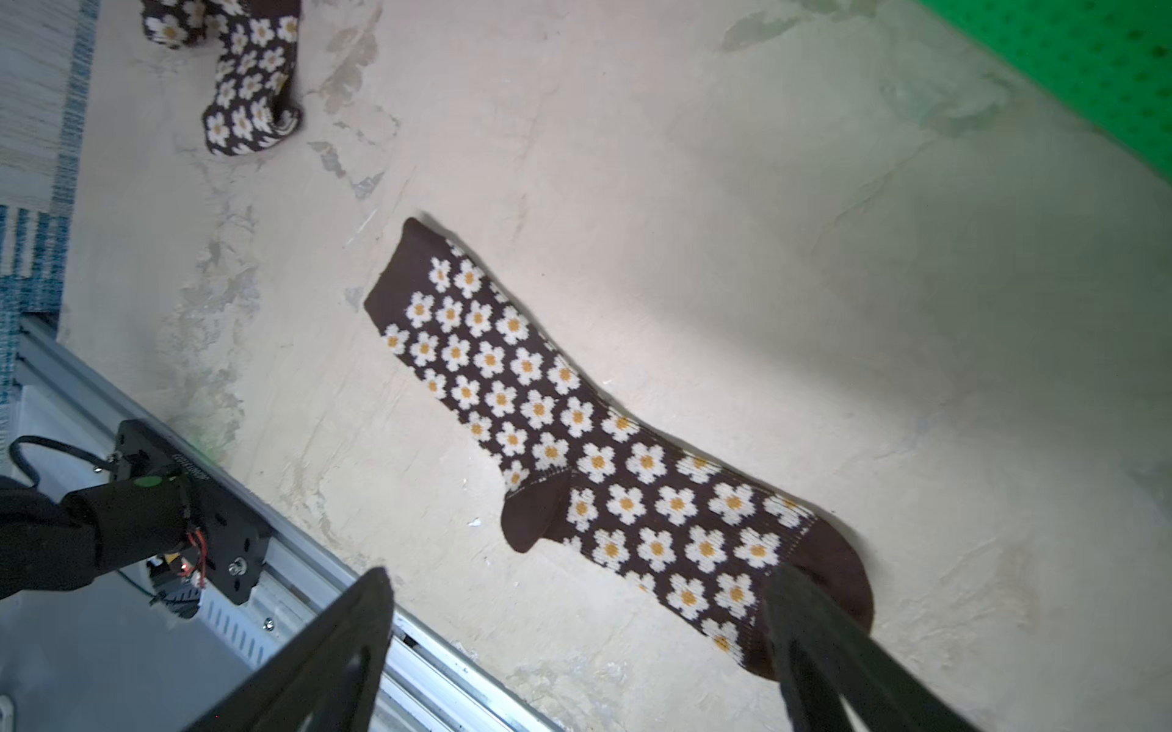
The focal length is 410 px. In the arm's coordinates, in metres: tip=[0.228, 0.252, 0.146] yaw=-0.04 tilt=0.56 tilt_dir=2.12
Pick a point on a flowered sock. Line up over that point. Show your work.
Flowered sock: at (681, 524)
Where the gripper would land: (662, 464)
Gap right in the image: about 0.009 m
Gap up in the image: about -0.031 m
Image right, in the arm's axes = (cos(yaw), sin(yaw)) = (cos(-0.04), sin(-0.04)) = (0.999, -0.040)
Image up, in the arm's axes = (-sin(yaw), cos(yaw)) = (0.040, 0.999)
Move = gap right * image right + gap up * image up = 0.009 * (0.999, -0.040) + (-0.031) * (0.040, 0.999) = (0.008, -0.031) m
Goal = tip + move = (0.228, 0.252) + (0.008, -0.031) = (0.236, 0.221) m
Distance to move = sqrt(0.008^2 + (-0.031)^2) = 0.032 m
Lined up already (within 0.02 m)? 0.032 >= 0.02, so no
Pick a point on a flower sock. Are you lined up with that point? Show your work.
Flower sock: at (250, 115)
Where the gripper would land: (662, 464)
Gap right in the image: about -0.284 m
Gap up in the image: about 0.210 m
Image right, in the arm's axes = (cos(yaw), sin(yaw)) = (cos(-0.04), sin(-0.04)) = (0.999, -0.040)
Image up, in the arm's axes = (-sin(yaw), cos(yaw)) = (0.040, 0.999)
Move = gap right * image right + gap up * image up = -0.284 * (0.999, -0.040) + 0.210 * (0.040, 0.999) = (-0.275, 0.221) m
Goal = tip + move = (0.228, 0.252) + (-0.275, 0.221) = (-0.047, 0.473) m
Distance to move = sqrt((-0.275)^2 + 0.221^2) = 0.353 m
Lined up (within 0.02 m)? 0.353 >= 0.02, so no
